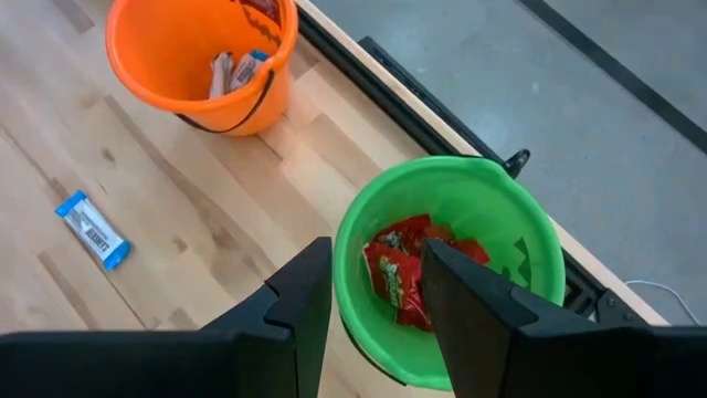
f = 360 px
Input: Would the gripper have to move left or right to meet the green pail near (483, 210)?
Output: right
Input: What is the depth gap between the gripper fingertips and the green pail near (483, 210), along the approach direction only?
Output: 19.4 centimeters
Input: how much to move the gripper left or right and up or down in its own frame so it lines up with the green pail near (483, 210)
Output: right: 10.4 centimeters / down: 6.7 centimeters
